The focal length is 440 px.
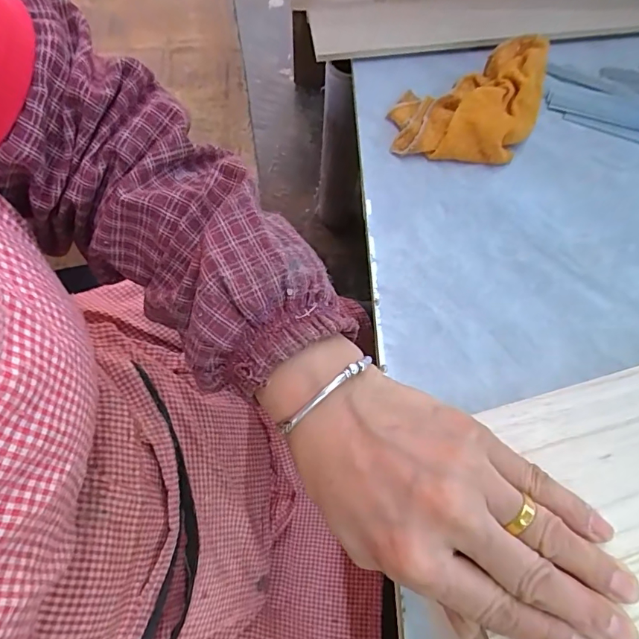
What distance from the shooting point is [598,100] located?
449 millimetres

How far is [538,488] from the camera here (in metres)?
0.186

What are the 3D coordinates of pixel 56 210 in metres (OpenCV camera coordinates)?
(-0.134, -0.056, 0.226)

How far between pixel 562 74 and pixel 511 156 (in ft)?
0.462

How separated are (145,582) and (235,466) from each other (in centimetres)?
11.7

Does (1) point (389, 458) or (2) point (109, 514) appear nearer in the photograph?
(1) point (389, 458)

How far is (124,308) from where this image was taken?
15.63 inches

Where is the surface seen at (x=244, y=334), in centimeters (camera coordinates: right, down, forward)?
(-3.4, 0.7, 20.0)

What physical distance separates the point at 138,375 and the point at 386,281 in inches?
8.17

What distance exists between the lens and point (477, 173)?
1.342 ft

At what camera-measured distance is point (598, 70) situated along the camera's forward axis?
1.539 ft

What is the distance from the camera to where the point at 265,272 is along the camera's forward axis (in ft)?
0.637

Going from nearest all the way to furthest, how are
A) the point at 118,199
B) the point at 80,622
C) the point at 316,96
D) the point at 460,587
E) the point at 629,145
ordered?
the point at 460,587
the point at 118,199
the point at 80,622
the point at 629,145
the point at 316,96

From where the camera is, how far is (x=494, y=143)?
398 mm

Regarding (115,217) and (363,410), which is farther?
(115,217)

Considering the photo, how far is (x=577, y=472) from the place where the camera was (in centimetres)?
20.5

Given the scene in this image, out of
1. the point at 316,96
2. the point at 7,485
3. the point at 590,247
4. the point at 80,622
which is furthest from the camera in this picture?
the point at 316,96

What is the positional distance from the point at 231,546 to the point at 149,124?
0.316m

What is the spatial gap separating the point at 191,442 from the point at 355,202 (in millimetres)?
825

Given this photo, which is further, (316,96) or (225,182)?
(316,96)

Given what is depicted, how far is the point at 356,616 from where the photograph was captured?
41.7 centimetres

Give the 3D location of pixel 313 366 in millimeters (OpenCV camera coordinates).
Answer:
(-3, 21, 200)

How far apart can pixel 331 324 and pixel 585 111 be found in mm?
413
